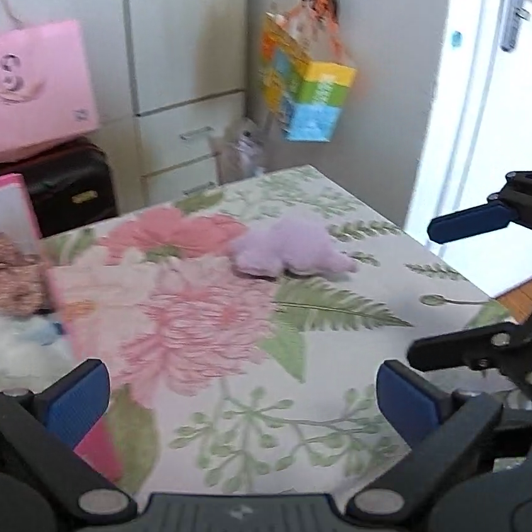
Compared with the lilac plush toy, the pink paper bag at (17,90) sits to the left in the photo.
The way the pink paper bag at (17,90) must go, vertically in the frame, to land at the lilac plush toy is down.
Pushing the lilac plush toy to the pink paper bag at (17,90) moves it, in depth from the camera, farther
